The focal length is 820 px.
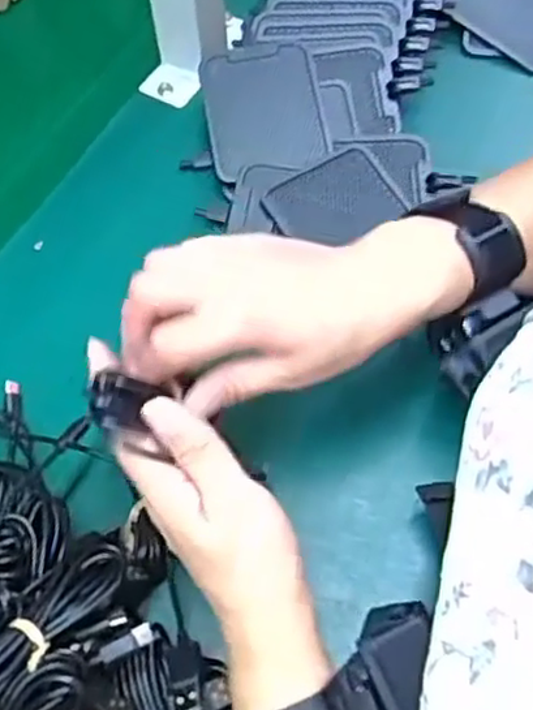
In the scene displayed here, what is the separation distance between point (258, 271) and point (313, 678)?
0.171 metres

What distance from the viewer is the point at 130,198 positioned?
0.549 metres

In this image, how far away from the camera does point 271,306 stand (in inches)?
14.49

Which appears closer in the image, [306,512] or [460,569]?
[460,569]

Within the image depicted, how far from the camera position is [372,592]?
1.408ft

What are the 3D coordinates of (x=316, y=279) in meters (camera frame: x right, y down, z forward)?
(0.023, -0.035, 0.375)

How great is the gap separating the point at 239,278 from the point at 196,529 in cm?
11.1

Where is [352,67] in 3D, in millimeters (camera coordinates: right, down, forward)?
(60, -201, 556)

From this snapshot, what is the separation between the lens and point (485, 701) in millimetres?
278

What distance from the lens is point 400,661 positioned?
34.5 centimetres

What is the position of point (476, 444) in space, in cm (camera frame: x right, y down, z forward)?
(8.3, 3.4, 33.2)

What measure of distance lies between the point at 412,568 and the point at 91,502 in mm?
176

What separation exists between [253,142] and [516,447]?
11.75 inches

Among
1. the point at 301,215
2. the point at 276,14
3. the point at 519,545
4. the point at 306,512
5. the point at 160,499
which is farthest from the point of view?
the point at 276,14

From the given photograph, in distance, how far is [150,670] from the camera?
0.396 m

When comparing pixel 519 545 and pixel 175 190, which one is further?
pixel 175 190

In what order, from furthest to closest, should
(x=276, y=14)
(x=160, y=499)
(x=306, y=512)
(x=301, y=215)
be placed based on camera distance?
(x=276, y=14) → (x=301, y=215) → (x=306, y=512) → (x=160, y=499)

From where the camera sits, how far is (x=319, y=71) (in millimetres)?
555

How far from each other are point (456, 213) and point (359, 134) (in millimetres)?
166

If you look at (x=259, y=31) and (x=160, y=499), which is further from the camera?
(x=259, y=31)

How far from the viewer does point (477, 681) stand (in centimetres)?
28.4

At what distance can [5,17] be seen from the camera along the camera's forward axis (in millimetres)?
645

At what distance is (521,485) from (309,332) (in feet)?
0.366
